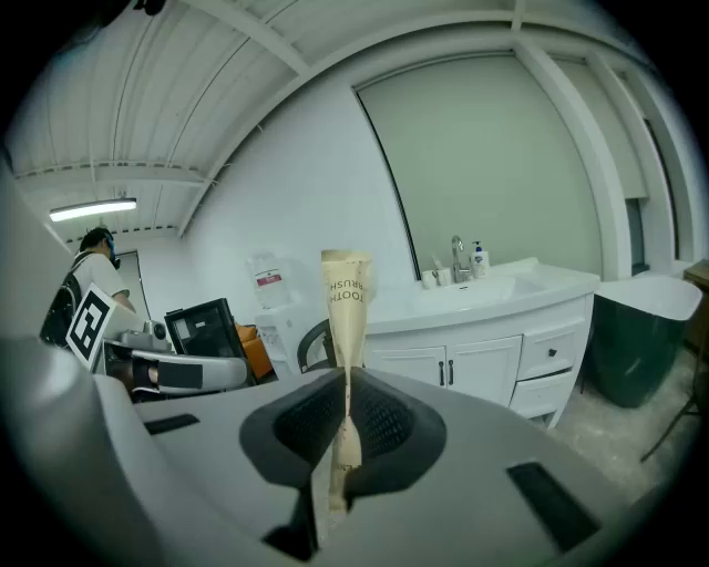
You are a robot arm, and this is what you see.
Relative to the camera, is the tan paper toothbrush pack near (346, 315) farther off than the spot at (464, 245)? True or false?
false
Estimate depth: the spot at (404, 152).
~95.9cm
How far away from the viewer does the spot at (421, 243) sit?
~106.9cm
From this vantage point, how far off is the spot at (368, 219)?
~104.5cm
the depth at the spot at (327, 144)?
~102.9cm
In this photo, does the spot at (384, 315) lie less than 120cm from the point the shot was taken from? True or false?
true
